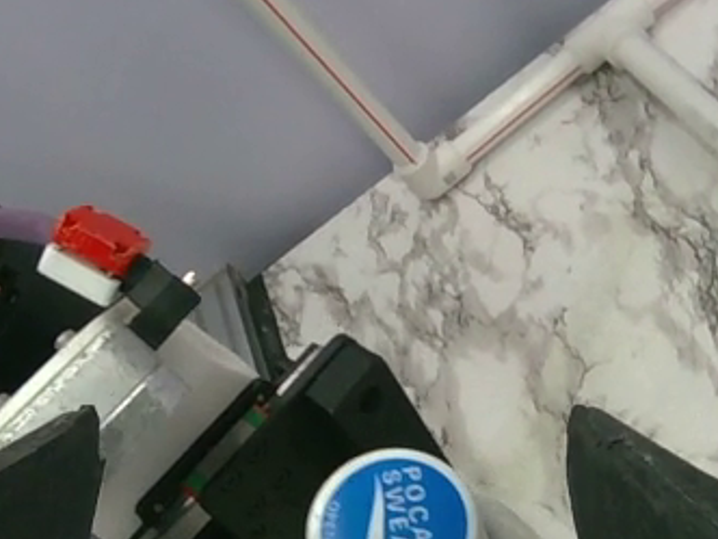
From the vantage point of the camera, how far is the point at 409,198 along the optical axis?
76.0cm

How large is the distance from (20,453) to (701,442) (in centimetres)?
45.5

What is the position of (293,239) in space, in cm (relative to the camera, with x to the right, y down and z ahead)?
(-6.7, -3.0, 86.3)

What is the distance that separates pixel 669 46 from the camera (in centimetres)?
67.3

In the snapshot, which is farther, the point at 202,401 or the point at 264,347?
the point at 264,347

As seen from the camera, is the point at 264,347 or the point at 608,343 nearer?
the point at 608,343

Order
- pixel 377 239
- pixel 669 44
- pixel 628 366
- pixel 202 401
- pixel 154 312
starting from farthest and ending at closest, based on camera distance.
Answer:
pixel 377 239, pixel 669 44, pixel 628 366, pixel 202 401, pixel 154 312

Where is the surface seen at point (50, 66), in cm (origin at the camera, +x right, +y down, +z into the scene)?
(-24.3, -16.0, 67.6)

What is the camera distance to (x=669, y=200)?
23.44 inches

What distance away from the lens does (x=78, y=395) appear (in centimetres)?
17.6

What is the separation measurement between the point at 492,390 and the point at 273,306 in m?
0.266

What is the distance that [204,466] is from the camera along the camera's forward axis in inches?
8.74

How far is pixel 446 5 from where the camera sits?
0.749 meters

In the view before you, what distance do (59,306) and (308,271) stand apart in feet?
1.765

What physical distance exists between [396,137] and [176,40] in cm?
19.5

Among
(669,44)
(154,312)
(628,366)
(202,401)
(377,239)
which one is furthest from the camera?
(377,239)

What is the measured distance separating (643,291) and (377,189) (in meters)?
0.297

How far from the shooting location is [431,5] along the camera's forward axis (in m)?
0.744

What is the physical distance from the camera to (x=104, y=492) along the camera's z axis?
8.23 inches

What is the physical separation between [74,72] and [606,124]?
424mm

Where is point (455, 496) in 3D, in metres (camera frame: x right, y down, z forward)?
(0.016, 0.038, 0.139)

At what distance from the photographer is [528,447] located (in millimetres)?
557

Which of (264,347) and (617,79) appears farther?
(264,347)
